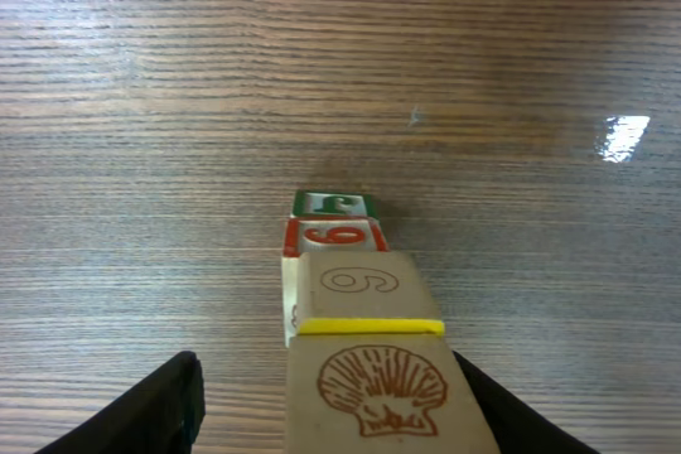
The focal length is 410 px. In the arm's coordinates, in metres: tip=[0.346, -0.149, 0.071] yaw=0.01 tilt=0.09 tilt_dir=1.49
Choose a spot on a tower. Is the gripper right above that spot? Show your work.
Tower: at (341, 296)
Going straight down, the gripper lands at: (318, 237)
Offset right in the picture ≈ 0.004 m
Offset up in the picture ≈ 0.020 m (as if seen from straight overhead; perspective puts the point's pixel below the landing spot)
Picture right, in the arm's axes = (cos(yaw), sin(yaw)) = (cos(0.01), sin(0.01)) = (1.000, 0.010)
Picture up, in the arm's axes = (-sin(yaw), cos(yaw)) = (-0.010, 1.000)
Move = offset right * picture right + offset up * picture up = 0.004 * (1.000, 0.010) + 0.020 * (-0.010, 1.000) = (0.004, 0.020) m
New position = tip + move = (0.346, -0.149) + (0.004, 0.020) = (0.350, -0.129) m
Length of the move = sqrt(0.004^2 + 0.020^2) = 0.02040 m
Lined up (within 0.02 m)? 0.02040 >= 0.02, so no
